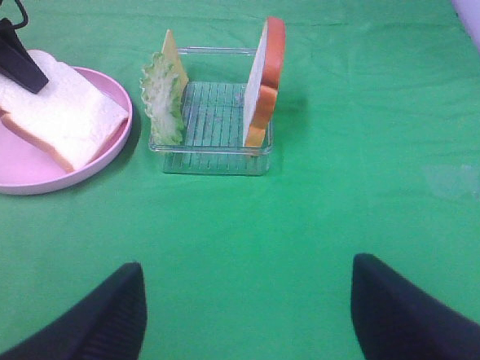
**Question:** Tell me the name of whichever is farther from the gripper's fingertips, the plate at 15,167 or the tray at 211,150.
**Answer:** plate

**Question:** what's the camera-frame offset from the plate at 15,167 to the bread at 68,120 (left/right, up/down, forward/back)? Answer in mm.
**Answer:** right by 54 / up by 55 / forward by 10

